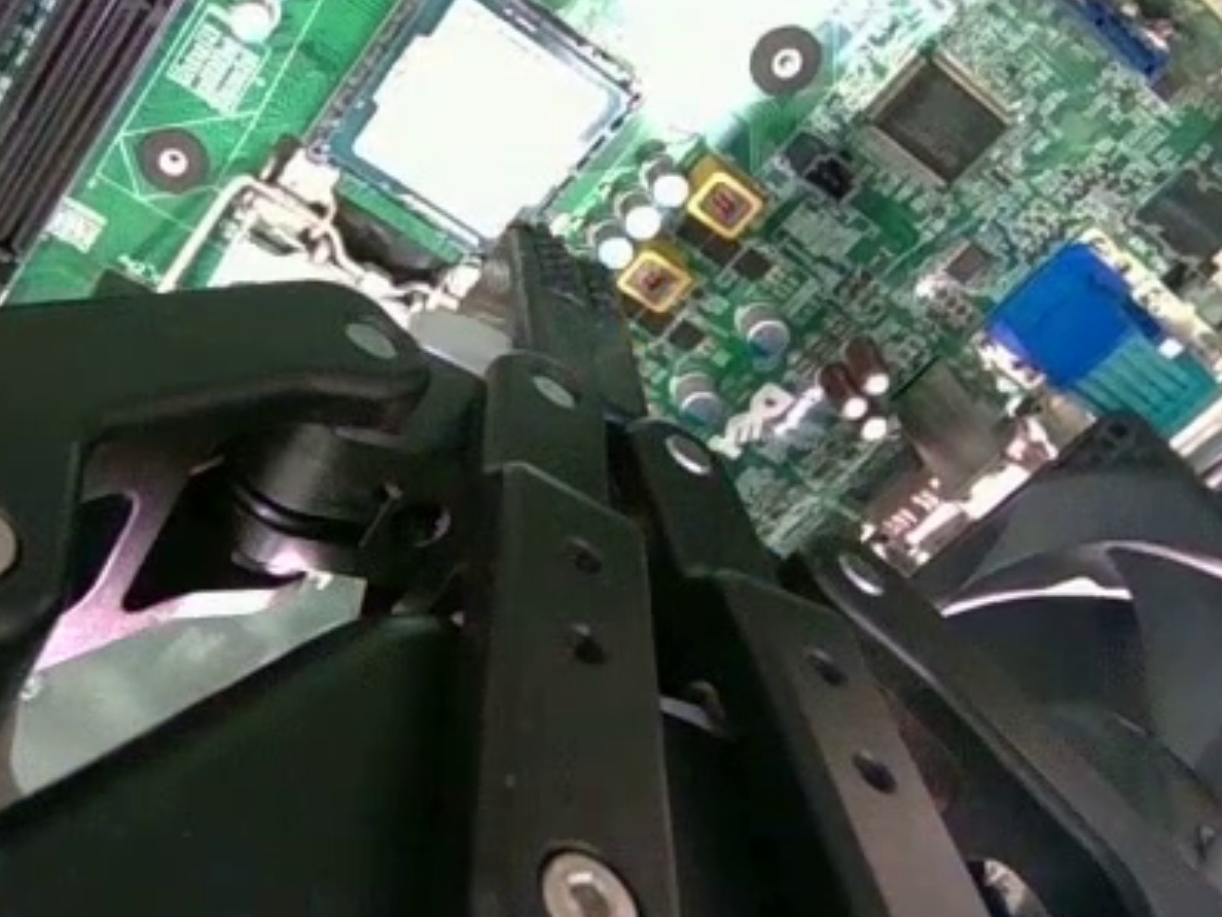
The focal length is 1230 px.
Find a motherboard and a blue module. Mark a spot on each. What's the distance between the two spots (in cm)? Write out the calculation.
Motherboard: pixel (964, 137), depth ≈ 21.3 cm
Blue module: pixel (1075, 322), depth ≈ 21.7 cm
Offset across the image ≈ 3.9 cm
Depth offset = 21.7 - 21.3 = 0.4 cm
Total distance = √(offset across the image² + depth offset²) = √(3.9² + 0.4²) = 3.9 cm
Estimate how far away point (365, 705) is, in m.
0.08
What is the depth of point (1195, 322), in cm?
21.6
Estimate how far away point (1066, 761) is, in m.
0.11
